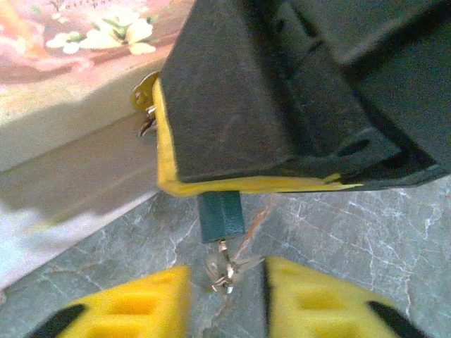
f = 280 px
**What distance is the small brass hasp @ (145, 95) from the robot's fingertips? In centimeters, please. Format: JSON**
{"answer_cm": 6.9}

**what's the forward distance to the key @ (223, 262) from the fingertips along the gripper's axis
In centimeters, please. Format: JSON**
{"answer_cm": 3.5}

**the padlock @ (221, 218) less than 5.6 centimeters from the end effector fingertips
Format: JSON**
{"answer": true}

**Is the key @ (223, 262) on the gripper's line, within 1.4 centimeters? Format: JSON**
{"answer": false}

